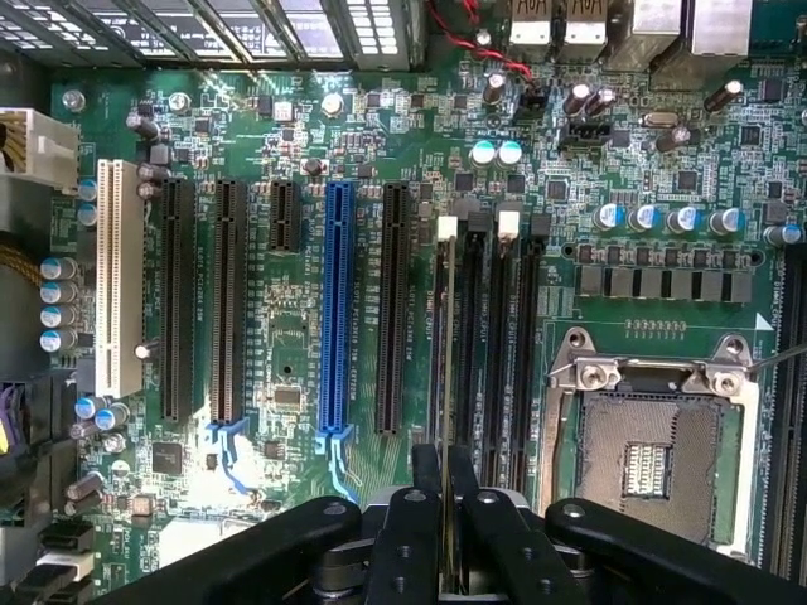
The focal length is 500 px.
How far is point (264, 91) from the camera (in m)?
0.18
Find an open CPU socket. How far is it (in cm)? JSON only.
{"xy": [656, 454], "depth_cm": 18.0}
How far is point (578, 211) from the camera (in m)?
0.18
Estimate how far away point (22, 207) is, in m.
0.18
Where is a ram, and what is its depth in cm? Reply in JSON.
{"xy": [445, 366], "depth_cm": 18.0}
